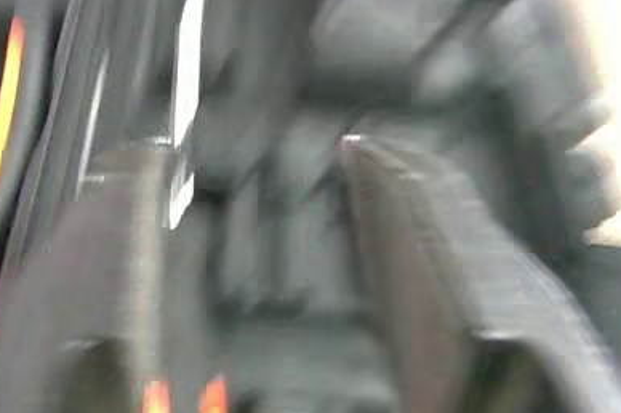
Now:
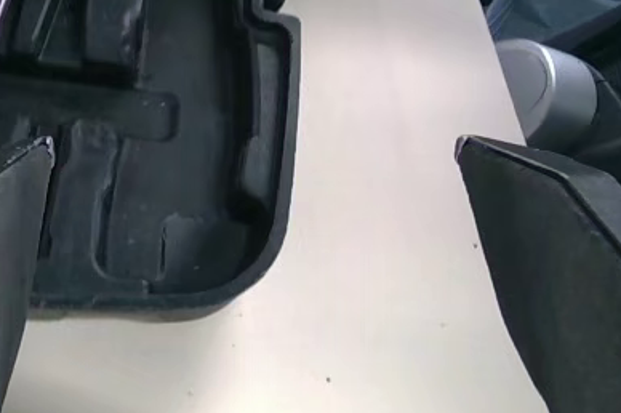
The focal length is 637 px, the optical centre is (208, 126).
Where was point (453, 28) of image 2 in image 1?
out of view
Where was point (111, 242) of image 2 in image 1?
out of view
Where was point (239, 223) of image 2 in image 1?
out of view
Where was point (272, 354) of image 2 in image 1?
out of view
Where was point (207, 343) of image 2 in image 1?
out of view
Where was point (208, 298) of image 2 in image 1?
out of view
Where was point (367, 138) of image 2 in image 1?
out of view
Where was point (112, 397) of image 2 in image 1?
out of view
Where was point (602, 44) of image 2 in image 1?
out of view
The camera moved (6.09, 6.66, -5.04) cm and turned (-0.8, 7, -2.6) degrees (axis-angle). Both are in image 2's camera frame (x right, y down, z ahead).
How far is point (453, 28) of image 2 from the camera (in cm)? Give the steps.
Same point in image 1: out of view, so can't triangulate
Depth by eye ≈ 26.9 cm
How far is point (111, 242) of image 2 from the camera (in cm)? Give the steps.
Same point in image 1: out of view, so can't triangulate
Depth by eye ≈ 18.4 cm
